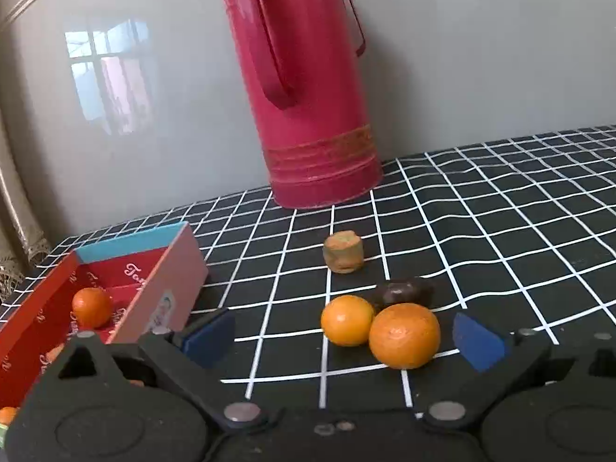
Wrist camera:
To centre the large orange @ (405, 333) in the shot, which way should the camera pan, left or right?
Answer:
right
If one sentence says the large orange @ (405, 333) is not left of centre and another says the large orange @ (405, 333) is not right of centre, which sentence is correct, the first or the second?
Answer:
the first
